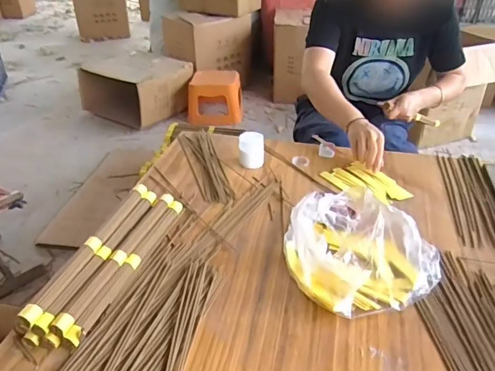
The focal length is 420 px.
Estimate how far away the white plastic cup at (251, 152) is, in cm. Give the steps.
Opposite edges: (251, 131), (251, 169)
Physical size ≈ 8.5 cm
Size in pixels = 169 − 131 = 38 px
Distance from the camera = focal length × physical size / size in pixels = 420 × 8.5 / 38 = 93.9 cm
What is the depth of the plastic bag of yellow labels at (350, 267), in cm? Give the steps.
Opposite edges: (283, 254), (439, 254)
Physical size ≈ 24.4 cm
Size in pixels = 439 − 283 = 156 px
Distance from the camera = focal length × physical size / size in pixels = 420 × 24.4 / 156 = 65.7 cm
